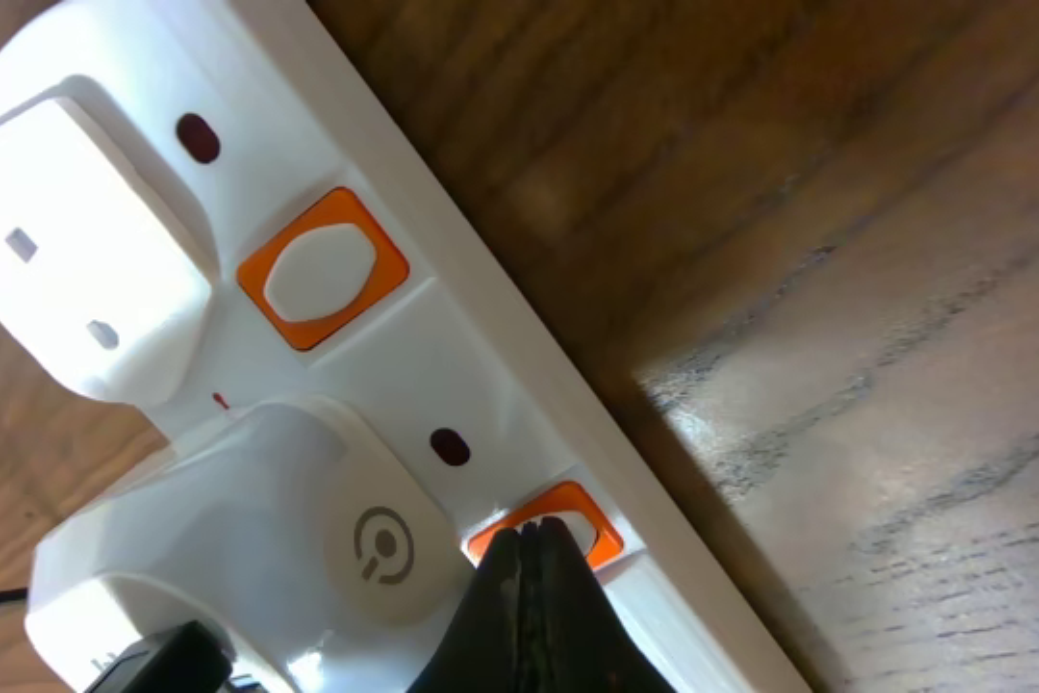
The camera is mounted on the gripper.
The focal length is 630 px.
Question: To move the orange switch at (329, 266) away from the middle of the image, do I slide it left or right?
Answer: Left.

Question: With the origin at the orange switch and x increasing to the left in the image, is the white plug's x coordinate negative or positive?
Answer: Positive.

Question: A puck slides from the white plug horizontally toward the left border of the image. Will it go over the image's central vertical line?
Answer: No.

